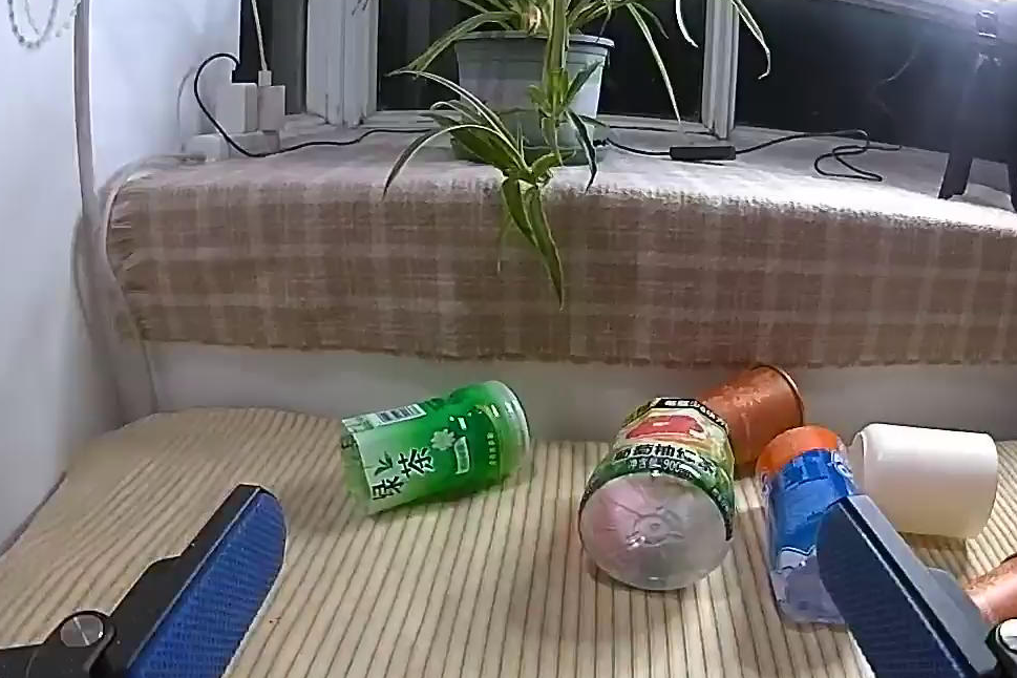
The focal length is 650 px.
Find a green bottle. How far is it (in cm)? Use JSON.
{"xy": [464, 443], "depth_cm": 40.9}
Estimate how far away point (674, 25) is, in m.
1.151
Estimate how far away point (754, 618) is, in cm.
32.1
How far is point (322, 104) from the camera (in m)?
1.106
